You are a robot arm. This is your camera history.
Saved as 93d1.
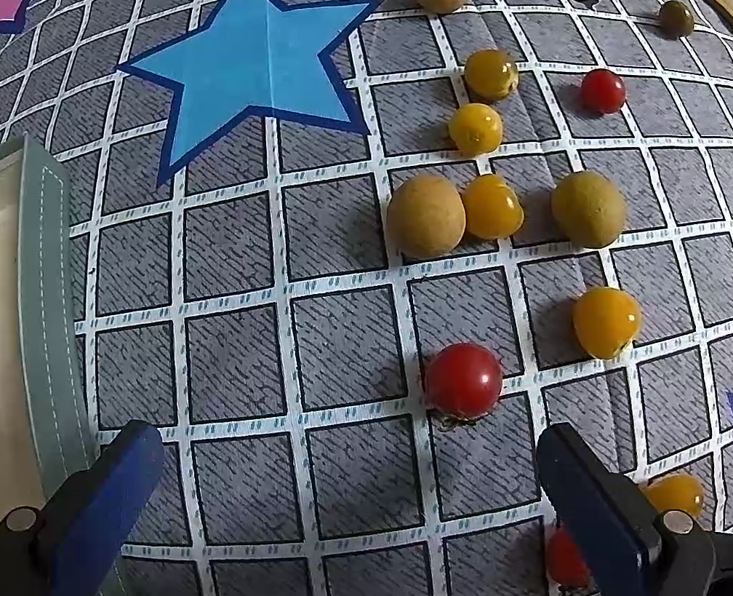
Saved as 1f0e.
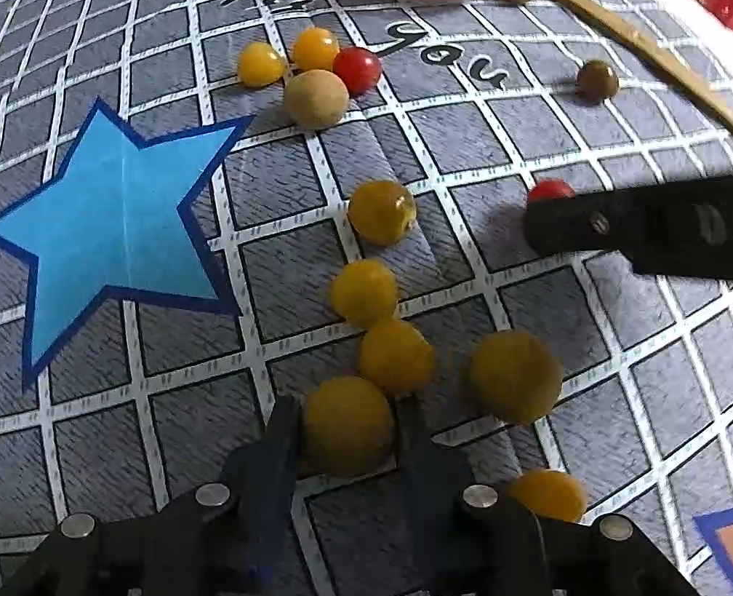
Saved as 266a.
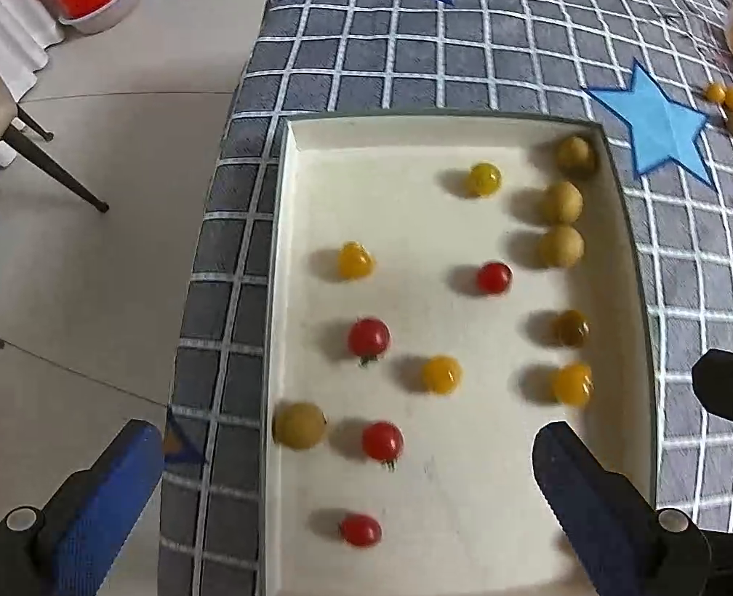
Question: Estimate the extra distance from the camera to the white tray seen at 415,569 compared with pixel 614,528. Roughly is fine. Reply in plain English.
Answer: About 15 centimetres.

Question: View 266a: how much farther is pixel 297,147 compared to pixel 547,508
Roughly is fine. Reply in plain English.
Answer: Estimated 7 centimetres.

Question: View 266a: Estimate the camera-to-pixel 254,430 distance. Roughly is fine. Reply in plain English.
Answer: I'd say 25 centimetres.

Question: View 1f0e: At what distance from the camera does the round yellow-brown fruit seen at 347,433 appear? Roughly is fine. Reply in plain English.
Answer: Estimated at 11 centimetres.

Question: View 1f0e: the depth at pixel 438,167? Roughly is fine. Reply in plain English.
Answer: 17 centimetres or so.

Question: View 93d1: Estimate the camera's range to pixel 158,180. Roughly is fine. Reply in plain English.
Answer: It's roughly 16 centimetres from the lens.

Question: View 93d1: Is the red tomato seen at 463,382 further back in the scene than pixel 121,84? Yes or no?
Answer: no

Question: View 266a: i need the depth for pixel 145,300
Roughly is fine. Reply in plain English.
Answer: Roughly 86 centimetres from the viewpoint.

